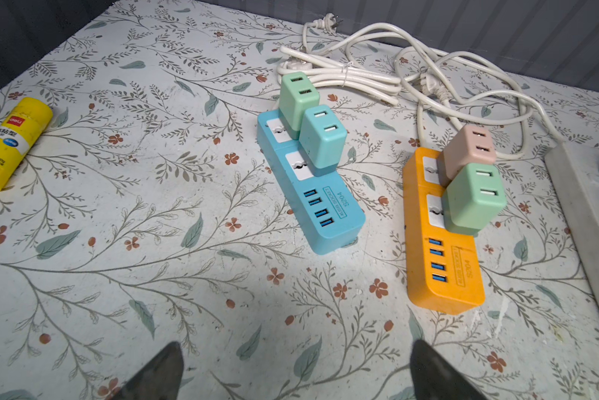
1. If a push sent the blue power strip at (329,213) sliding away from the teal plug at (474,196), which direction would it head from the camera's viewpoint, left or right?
left
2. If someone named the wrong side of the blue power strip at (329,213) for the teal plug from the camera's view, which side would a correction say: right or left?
right
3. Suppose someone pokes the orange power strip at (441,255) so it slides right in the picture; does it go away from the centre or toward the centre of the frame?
away from the centre
